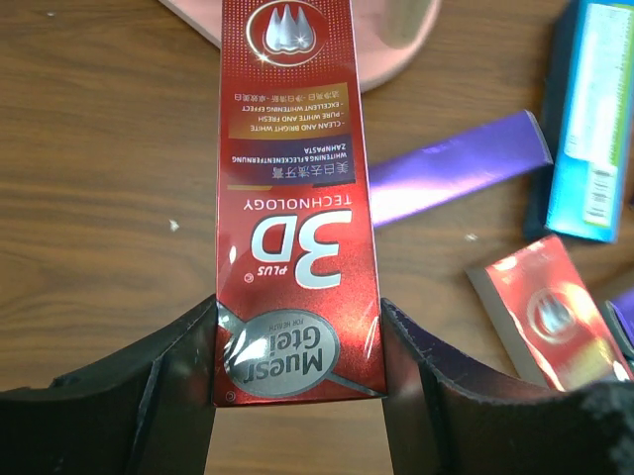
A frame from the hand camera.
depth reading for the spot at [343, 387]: 4.6 inches
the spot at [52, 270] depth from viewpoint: 11.7 inches
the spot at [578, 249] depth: 12.0 inches
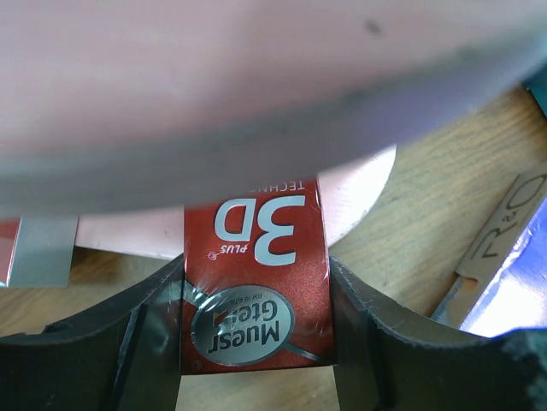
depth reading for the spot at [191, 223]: 5.2 inches
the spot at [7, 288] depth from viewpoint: 8.3 inches
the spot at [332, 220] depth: 7.3 inches
